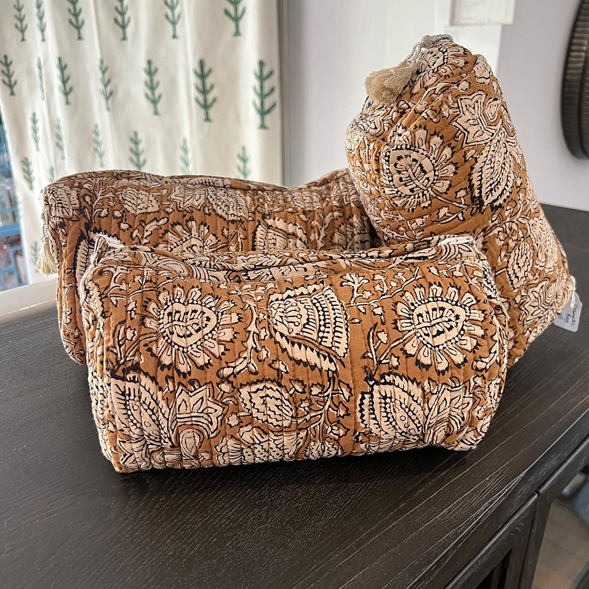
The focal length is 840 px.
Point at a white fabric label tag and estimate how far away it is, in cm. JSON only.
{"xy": [570, 313], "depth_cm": 62.4}
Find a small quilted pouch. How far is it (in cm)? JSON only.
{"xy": [457, 176], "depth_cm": 51.7}
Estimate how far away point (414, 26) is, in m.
0.88
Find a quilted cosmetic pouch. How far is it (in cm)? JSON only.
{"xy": [289, 351], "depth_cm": 46.0}
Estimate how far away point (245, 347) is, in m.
0.46
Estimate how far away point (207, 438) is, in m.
0.46
